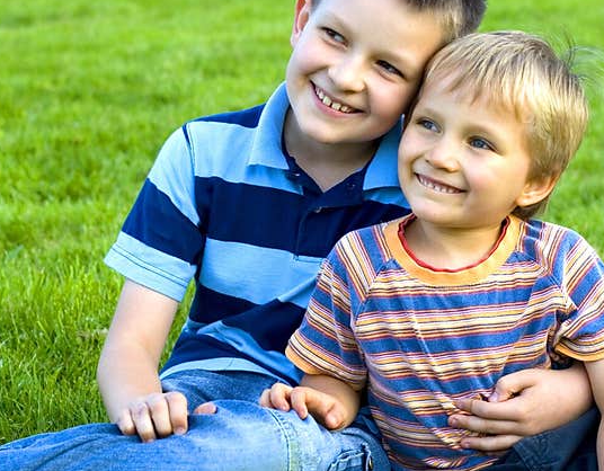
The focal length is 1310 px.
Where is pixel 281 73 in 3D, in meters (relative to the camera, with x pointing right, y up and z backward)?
(-0.10, 0.76, -6.14)

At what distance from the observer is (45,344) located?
3.33 metres

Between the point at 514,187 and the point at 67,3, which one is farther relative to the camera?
the point at 67,3

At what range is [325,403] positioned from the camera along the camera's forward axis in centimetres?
251

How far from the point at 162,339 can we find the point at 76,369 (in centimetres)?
57

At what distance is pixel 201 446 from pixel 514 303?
2.07ft

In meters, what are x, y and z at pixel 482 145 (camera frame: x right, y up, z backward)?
(0.33, 0.16, -2.40)

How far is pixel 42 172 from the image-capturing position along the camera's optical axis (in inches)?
186

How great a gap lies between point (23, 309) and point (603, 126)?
2913 mm

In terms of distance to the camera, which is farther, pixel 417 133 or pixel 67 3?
pixel 67 3

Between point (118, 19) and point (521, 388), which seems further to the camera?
point (118, 19)

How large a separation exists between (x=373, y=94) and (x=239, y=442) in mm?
731

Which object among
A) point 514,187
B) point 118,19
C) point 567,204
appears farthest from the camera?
point 118,19

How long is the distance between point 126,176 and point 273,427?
246 centimetres

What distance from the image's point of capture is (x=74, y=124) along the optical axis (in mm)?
5294

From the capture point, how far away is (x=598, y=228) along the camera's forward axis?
428 centimetres

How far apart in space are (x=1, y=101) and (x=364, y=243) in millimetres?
3439

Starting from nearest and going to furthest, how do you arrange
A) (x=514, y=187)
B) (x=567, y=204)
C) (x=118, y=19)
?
(x=514, y=187) < (x=567, y=204) < (x=118, y=19)

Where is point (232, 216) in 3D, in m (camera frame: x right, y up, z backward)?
(-0.15, 0.04, -2.75)

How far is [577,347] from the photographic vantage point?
2464mm

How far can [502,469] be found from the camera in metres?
2.47

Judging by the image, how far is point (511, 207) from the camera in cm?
245

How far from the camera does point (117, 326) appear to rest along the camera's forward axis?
271 cm
